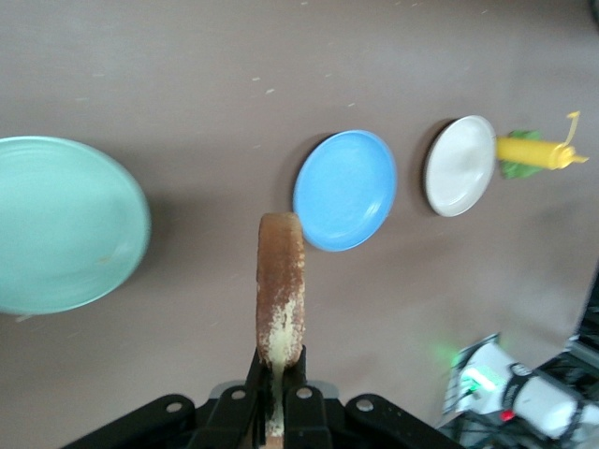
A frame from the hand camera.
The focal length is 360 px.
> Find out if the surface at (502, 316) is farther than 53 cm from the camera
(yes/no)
Yes
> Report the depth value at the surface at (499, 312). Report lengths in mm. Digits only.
1061
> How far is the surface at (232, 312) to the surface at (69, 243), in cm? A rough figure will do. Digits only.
25
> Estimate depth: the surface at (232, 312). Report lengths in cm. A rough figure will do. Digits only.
58
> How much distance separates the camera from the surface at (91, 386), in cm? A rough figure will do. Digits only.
49
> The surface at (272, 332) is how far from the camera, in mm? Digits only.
141
